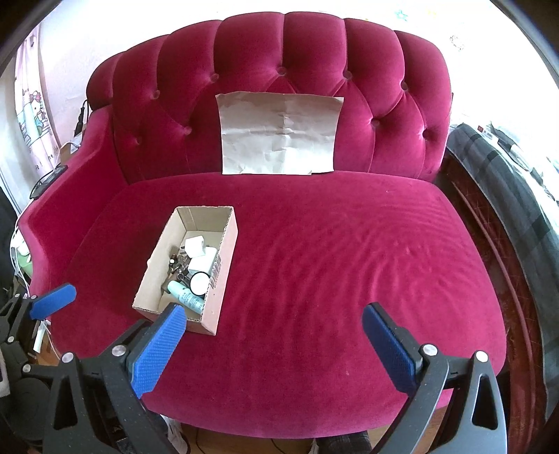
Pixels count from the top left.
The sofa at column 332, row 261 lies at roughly 379 mm from the camera.
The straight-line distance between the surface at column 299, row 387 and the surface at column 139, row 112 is 787 mm.
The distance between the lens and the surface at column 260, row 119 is 483 mm.
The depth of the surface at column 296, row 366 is 269 mm.
